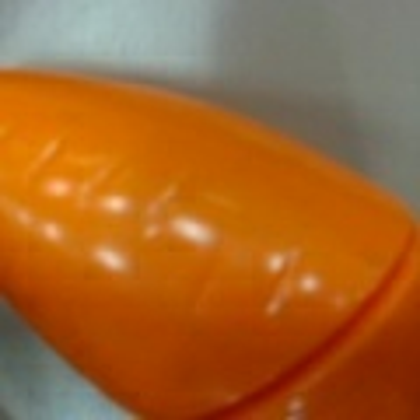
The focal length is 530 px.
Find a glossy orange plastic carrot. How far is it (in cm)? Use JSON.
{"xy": [194, 264], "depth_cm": 4.3}
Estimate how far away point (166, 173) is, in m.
0.04
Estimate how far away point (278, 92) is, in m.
0.07
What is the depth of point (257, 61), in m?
0.07
